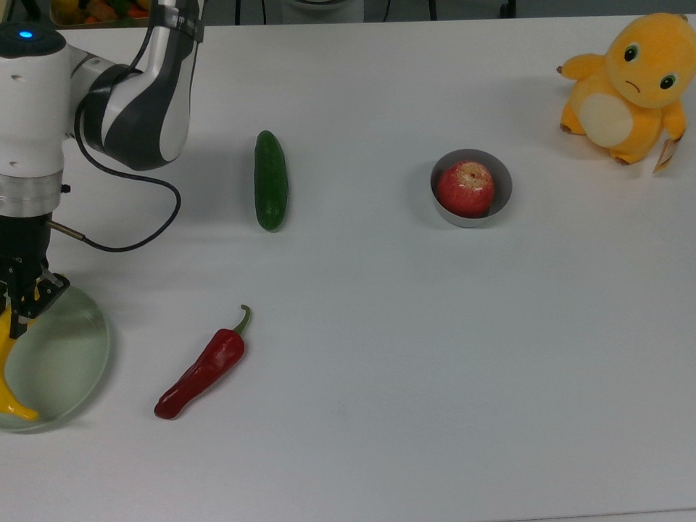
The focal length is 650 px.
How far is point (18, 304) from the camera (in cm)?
74.2
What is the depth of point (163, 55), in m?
0.674
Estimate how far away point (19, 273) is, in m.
0.721
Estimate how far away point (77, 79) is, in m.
0.673
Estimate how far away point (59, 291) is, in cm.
73.5
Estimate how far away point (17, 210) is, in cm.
65.6
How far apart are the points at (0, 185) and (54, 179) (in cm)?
4.9
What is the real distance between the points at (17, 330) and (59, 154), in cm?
23.9
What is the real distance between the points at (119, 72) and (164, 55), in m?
0.055
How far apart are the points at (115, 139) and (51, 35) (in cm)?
11.3
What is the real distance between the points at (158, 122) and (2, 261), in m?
0.241
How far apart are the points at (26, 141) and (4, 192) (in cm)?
6.0
